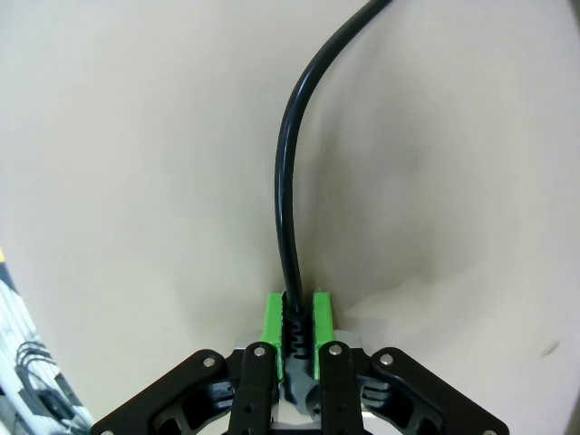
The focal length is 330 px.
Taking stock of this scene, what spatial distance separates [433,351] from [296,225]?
105 millimetres

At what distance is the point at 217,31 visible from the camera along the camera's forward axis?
0.421ft

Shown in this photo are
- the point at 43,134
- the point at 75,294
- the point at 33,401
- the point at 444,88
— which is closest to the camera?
the point at 444,88

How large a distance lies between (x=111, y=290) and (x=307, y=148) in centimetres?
13.6

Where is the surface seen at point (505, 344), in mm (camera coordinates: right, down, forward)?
(128, 72, 157)

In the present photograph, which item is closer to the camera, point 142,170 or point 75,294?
point 142,170

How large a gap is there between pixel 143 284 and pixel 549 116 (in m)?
0.23

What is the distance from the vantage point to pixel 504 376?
163mm

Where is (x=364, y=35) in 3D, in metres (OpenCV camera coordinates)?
(0.032, -0.082, 0.123)

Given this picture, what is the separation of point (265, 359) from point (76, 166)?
14.3 centimetres

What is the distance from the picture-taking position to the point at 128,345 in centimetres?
17.9

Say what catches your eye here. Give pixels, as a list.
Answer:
- cable [285, 208]

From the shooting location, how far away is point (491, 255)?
144 millimetres

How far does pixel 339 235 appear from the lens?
0.15m

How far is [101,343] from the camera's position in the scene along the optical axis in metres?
0.18

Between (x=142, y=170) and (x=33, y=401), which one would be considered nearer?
(x=142, y=170)

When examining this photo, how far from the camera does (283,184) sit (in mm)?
126

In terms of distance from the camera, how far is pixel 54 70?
13.7cm
